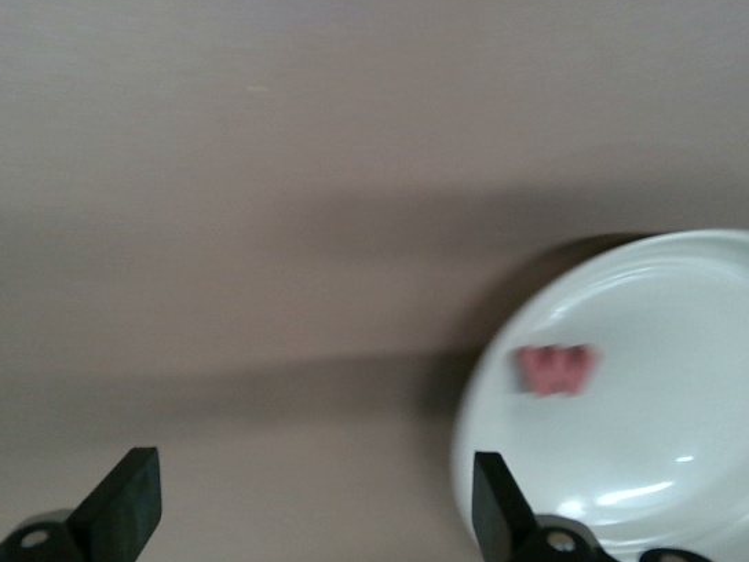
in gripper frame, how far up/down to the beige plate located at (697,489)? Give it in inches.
Go 2.7 in down.

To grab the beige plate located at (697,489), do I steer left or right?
right

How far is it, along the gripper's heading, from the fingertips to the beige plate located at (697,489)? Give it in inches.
That'd be 4.1 in.

